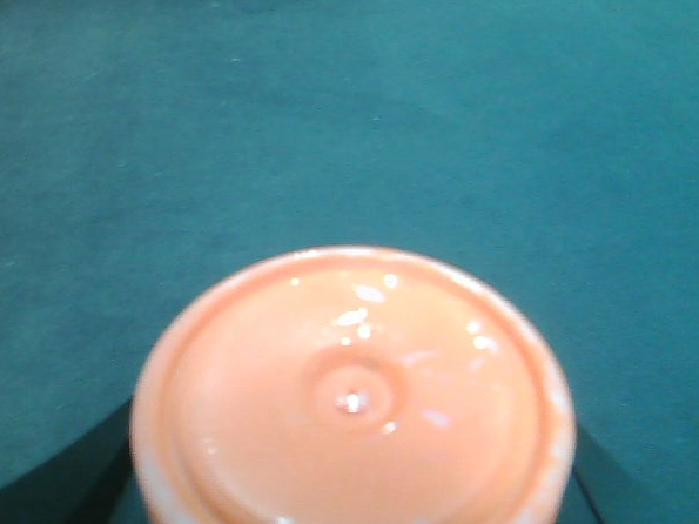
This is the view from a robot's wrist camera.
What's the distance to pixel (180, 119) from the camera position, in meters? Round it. 0.56m
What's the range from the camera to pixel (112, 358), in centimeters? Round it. 39cm
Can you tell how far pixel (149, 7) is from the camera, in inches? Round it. 27in
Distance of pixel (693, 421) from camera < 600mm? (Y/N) Y
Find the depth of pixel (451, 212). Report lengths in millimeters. 487mm
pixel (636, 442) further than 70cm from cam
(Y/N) N
